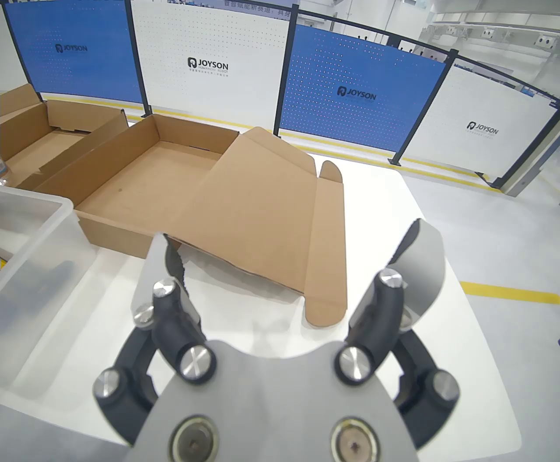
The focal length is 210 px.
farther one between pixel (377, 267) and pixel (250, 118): pixel (250, 118)
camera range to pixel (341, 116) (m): 2.2
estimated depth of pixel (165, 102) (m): 2.3
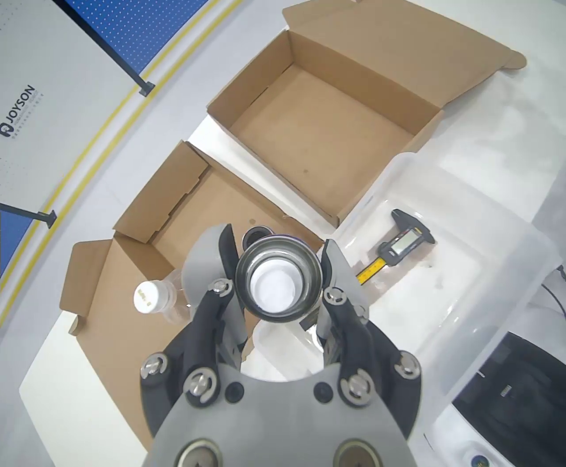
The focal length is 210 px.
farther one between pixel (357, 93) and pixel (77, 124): pixel (77, 124)
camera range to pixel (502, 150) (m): 0.3
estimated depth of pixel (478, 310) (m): 0.3
